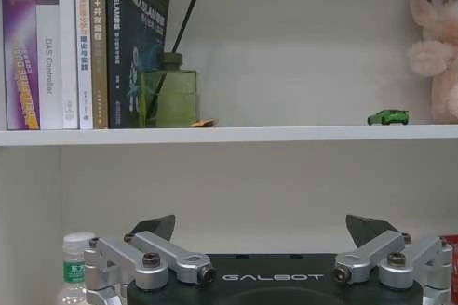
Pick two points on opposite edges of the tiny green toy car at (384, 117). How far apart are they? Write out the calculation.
Real size ≈ 6.7 cm
Endpoints: (369, 117), (409, 117)
Size in pixels = 409 - 369 = 40 px
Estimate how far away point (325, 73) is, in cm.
71.7
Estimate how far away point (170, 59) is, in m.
0.563
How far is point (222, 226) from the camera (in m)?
0.708
